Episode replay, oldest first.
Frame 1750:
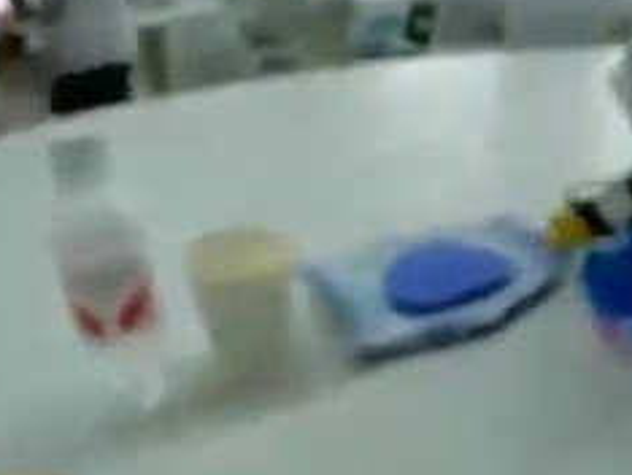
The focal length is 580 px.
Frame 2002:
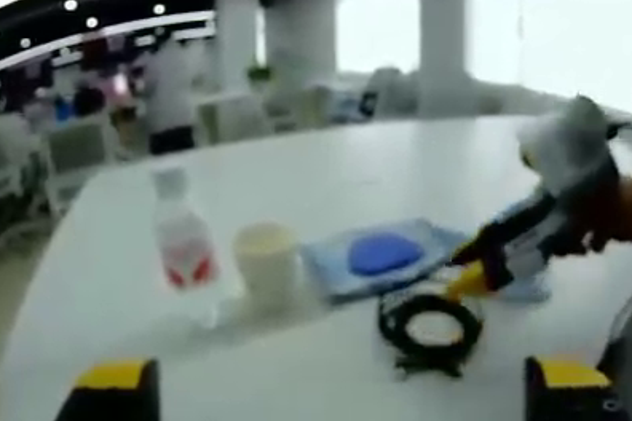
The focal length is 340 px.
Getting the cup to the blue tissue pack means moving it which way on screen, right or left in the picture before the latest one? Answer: right
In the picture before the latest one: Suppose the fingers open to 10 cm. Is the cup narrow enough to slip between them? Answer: yes
